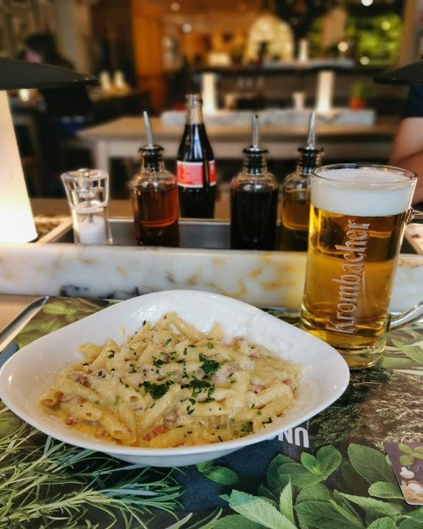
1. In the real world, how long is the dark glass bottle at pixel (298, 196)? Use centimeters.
approx. 18.4 centimetres
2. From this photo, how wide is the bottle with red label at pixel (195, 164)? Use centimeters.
approx. 5.4 centimetres
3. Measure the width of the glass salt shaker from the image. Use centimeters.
approx. 5.1 centimetres
